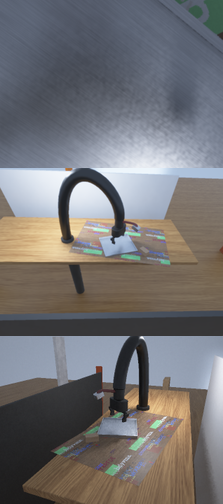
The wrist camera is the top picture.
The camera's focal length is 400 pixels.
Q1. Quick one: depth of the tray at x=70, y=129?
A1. 192 millimetres.

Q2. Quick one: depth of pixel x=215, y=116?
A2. 196 millimetres.

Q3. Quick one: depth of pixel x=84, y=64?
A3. 184 millimetres.

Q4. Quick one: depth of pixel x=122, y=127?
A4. 194 millimetres.

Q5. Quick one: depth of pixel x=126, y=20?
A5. 180 millimetres.

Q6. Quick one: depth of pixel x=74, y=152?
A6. 196 millimetres.

